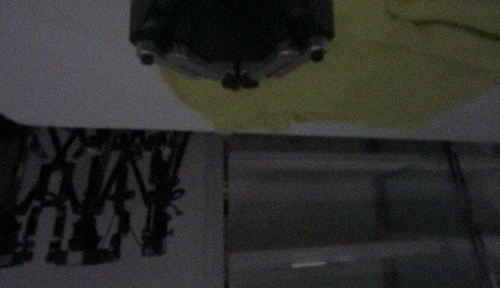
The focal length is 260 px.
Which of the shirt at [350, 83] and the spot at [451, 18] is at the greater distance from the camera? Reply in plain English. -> Seen from the camera, of the shirt at [350, 83] and the spot at [451, 18] the further one is the shirt at [350, 83].
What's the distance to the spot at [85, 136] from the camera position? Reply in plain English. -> From the look of it, the spot at [85, 136] is 107.4 cm from the camera.
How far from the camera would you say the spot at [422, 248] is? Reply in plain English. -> Relative to the camera, the spot at [422, 248] sits at a depth of 104.5 cm.
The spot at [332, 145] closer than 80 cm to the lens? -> nope
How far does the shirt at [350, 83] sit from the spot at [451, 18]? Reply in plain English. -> Between the spot at [451, 18] and the shirt at [350, 83], the distance is 13.7 cm.
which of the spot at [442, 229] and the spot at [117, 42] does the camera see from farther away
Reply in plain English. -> Given the spot at [442, 229] and the spot at [117, 42], the farther one from the lens is the spot at [442, 229].
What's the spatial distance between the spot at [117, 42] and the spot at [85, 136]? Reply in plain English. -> The direct distance between the spot at [117, 42] and the spot at [85, 136] works out to 96.3 cm.
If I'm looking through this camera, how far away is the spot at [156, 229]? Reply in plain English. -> The estimated depth of the spot at [156, 229] from the camera is 94.6 cm.
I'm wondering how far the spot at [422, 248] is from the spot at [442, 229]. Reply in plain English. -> The spot at [442, 229] and the spot at [422, 248] sit about 52.6 cm from each other.
